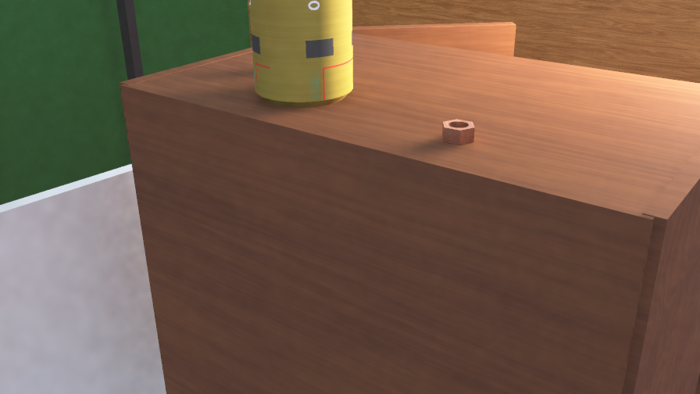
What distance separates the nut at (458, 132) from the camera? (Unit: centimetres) Approximately 44.4 cm.
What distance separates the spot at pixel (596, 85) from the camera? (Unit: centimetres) Approximately 56.8 cm.
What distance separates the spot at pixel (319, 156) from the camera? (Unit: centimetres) Approximately 47.4 cm.
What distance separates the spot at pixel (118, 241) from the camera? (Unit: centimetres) Approximately 90.3 cm.
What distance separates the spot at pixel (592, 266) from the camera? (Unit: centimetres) Approximately 37.9 cm.
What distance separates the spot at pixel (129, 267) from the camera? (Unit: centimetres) Approximately 92.6 cm.
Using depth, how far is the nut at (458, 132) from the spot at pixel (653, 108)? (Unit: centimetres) Somewhere around 16.8 cm.
